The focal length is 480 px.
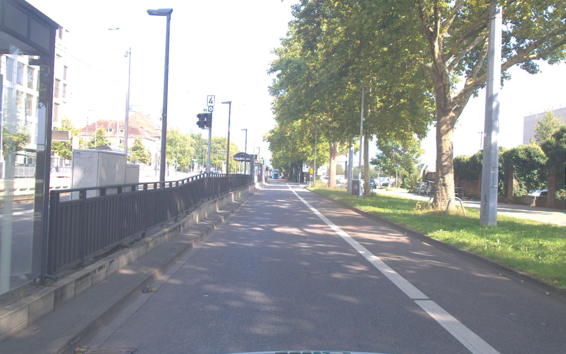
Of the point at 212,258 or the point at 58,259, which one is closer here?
the point at 58,259

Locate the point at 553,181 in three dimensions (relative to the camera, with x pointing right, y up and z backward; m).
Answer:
(15.11, -0.40, -27.03)

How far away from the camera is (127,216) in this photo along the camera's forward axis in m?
7.47

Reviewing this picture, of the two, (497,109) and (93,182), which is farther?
(497,109)

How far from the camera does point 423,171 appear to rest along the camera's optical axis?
50.6 metres

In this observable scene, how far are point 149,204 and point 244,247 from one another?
2.34 meters

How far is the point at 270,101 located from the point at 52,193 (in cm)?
5288

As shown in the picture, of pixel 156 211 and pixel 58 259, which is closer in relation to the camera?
pixel 58 259

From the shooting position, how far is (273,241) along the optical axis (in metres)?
11.2

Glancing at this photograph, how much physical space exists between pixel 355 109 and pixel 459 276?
2558cm

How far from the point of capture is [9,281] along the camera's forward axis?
4629 mm

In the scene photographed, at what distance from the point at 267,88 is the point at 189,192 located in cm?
4930

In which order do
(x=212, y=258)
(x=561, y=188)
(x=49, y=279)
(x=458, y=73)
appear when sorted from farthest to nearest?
1. (x=458, y=73)
2. (x=561, y=188)
3. (x=212, y=258)
4. (x=49, y=279)

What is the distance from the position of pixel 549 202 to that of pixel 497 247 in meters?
21.1

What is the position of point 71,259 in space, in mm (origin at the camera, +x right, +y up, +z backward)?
(-2473, -930, -5453)

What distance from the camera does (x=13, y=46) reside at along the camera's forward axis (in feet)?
15.9

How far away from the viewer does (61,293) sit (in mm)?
4990

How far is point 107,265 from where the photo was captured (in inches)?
246

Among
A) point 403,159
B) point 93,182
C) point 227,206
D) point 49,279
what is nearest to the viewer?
point 49,279

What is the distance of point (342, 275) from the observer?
289 inches

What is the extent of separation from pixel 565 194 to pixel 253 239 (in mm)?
22489

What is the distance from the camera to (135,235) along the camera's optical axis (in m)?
7.91

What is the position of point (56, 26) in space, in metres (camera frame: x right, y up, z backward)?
(-2.33, 1.41, -4.79)
